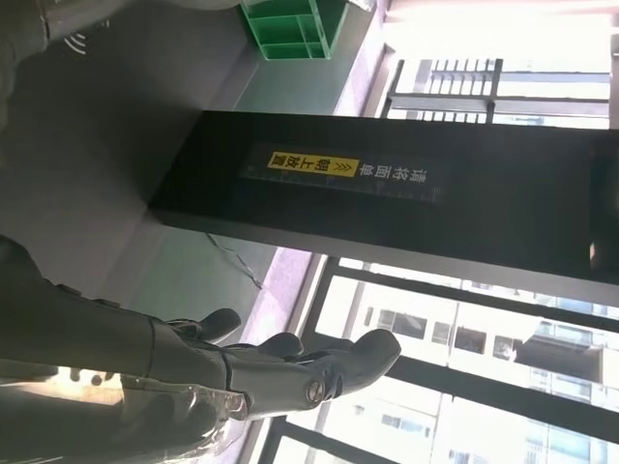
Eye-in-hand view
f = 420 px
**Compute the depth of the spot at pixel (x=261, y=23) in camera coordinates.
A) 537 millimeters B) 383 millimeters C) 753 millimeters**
A

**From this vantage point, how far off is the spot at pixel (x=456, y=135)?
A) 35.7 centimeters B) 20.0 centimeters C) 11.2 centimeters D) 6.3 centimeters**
A

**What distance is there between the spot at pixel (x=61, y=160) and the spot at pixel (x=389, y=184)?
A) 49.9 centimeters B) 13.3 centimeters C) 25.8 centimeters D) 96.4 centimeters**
C

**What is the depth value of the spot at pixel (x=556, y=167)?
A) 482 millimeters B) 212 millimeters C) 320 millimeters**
C

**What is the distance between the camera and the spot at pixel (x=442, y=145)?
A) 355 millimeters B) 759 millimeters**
A

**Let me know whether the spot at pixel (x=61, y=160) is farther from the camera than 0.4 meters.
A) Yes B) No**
B

